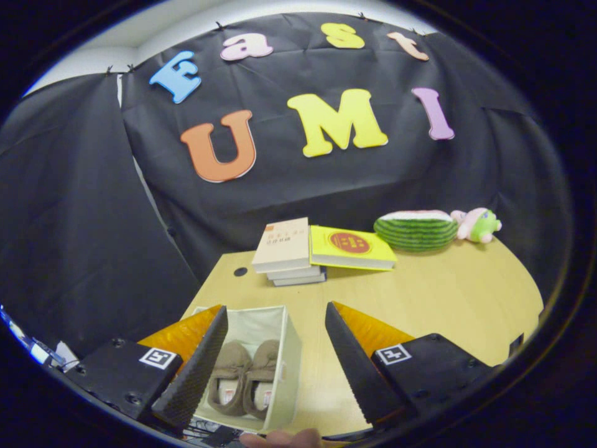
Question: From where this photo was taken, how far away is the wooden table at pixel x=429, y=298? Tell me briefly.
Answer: About 401mm.

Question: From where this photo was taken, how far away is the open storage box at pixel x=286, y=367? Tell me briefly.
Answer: About 228mm.

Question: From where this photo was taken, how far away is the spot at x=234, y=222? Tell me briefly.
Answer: About 863mm.

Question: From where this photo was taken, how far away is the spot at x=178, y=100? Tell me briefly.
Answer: About 616mm.

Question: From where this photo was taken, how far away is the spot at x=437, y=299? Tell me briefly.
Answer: About 388mm.

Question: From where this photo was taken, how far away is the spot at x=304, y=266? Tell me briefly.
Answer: About 546mm.

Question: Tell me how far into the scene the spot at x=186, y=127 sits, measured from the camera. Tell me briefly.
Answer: 683mm.

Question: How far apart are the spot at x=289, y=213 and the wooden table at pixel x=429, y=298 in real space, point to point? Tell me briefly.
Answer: My estimate is 621mm.

